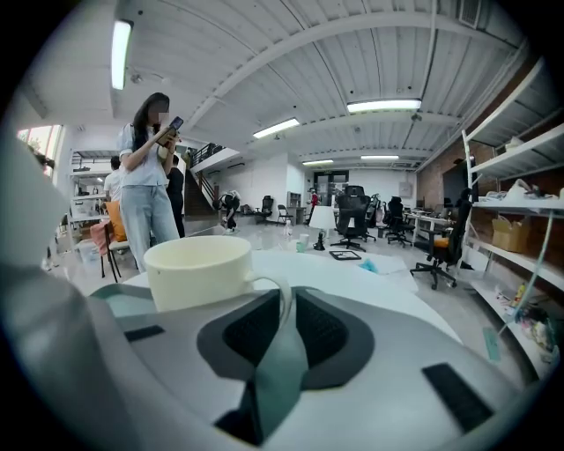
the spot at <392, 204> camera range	3.02 m
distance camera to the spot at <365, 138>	3.26 m
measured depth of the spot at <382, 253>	2.22 m
